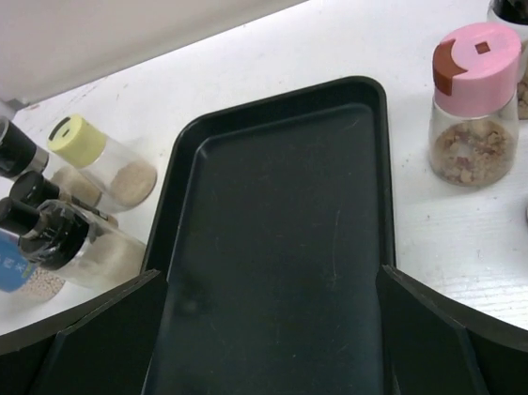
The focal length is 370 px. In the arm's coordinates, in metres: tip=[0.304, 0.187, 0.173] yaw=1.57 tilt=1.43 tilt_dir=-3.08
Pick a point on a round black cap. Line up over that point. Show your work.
Round black cap: at (12, 216)
Going straight down, the gripper lands at: (362, 352)
Gap right in the image ≈ -0.223 m
Gap up in the image ≈ 0.095 m
Image right, in the arm's axes = (cos(yaw), sin(yaw)) = (cos(1.57), sin(1.57)) = (0.001, 1.000)
Image up, in the arm's axes = (-sin(yaw), cos(yaw)) = (-1.000, 0.001)
Move = gap right × image right + gap up × image up = -0.223 × (0.001, 1.000) + 0.095 × (-1.000, 0.001) = (-0.095, -0.223) m
Target = tip + move = (0.304, 0.187) + (-0.095, -0.223) = (0.209, -0.036) m
Distance to move = √((-0.095)² + (-0.223)²) = 0.242 m
Lined up already (within 0.02 m)? 0.242 ≥ 0.02, so no
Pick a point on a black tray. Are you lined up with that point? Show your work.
Black tray: at (271, 239)
Going straight down, the gripper lands at: (362, 352)
Gap right in the image ≈ -0.070 m
Gap up in the image ≈ 0.108 m
Image right, in the arm's axes = (cos(yaw), sin(yaw)) = (cos(1.57), sin(1.57)) = (0.001, 1.000)
Image up, in the arm's axes = (-sin(yaw), cos(yaw)) = (-1.000, 0.001)
Move = gap right × image right + gap up × image up = -0.070 × (0.001, 1.000) + 0.108 × (-1.000, 0.001) = (-0.108, -0.070) m
Target = tip + move = (0.304, 0.187) + (-0.108, -0.070) = (0.196, 0.117) m
Distance to move = √((-0.108)² + (-0.070)²) = 0.129 m
Lined up (within 0.02 m)? 0.129 ≥ 0.02, so no
